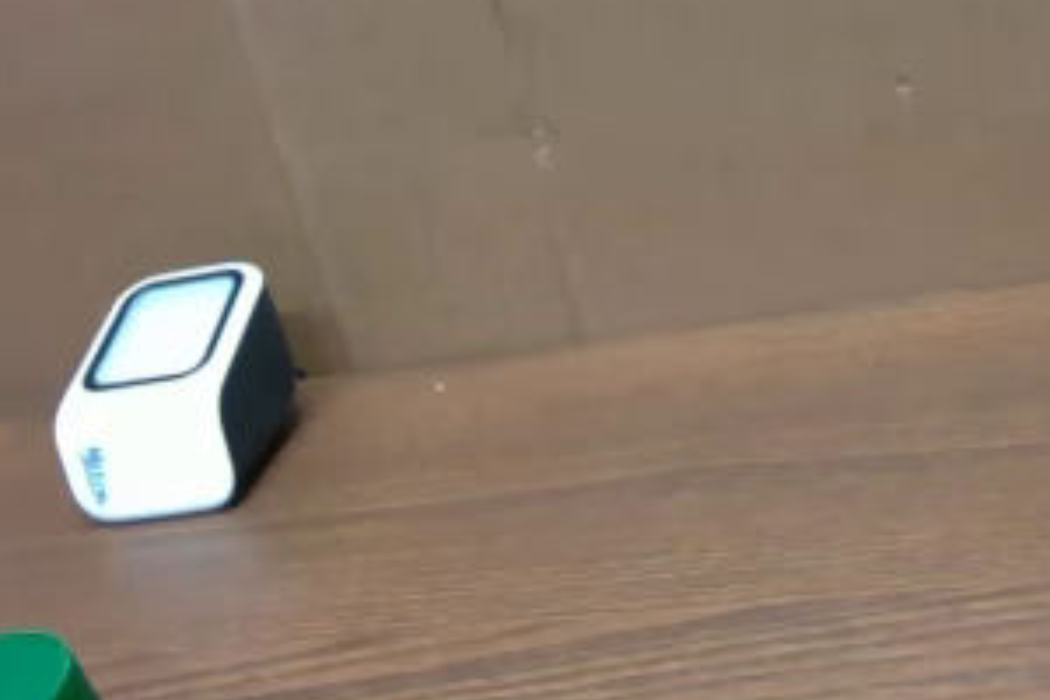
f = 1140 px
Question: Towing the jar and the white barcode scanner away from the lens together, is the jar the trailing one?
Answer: Yes

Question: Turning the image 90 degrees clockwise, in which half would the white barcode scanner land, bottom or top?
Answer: Top

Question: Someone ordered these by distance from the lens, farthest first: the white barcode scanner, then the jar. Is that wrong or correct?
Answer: Correct

